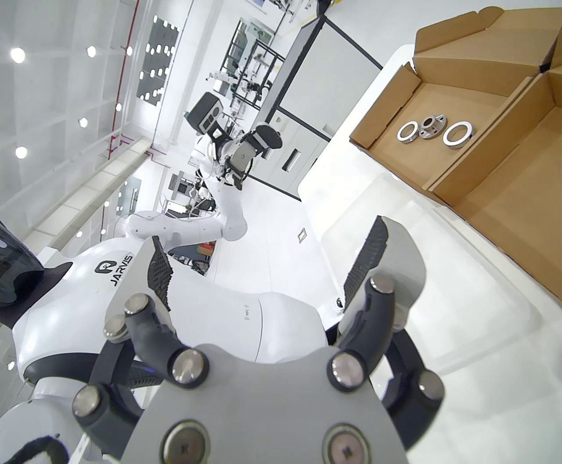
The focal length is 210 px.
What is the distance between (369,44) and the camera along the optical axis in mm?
2229

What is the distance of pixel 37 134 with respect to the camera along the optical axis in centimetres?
360.5

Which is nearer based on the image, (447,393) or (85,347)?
(447,393)

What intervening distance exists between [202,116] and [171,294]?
1.144 ft

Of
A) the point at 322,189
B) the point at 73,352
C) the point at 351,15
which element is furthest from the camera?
the point at 351,15

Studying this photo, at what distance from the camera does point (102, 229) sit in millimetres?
5970

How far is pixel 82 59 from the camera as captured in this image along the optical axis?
3.867 metres

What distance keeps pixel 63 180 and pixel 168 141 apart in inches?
105.71

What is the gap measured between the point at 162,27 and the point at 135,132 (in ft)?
9.102

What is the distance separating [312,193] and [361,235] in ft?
1.173

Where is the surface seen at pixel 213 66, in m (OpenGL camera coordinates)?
(-1.348, 3.912, -5.074)

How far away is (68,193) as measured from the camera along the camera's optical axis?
479.6 cm

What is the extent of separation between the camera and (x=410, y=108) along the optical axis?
501 mm

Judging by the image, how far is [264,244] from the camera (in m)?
3.323

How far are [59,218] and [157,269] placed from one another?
240.68 inches

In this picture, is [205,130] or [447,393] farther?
[205,130]

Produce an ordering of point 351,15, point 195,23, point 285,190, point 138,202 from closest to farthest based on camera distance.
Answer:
point 285,190, point 351,15, point 195,23, point 138,202

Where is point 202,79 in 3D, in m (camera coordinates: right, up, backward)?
(-1.680, 3.702, -5.249)

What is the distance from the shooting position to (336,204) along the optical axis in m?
0.659

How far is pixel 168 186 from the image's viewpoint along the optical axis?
19.840 feet

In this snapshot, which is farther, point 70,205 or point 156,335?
point 70,205

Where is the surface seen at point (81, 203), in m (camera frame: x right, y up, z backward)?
(-4.221, 0.495, -4.672)

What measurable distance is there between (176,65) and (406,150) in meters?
6.500
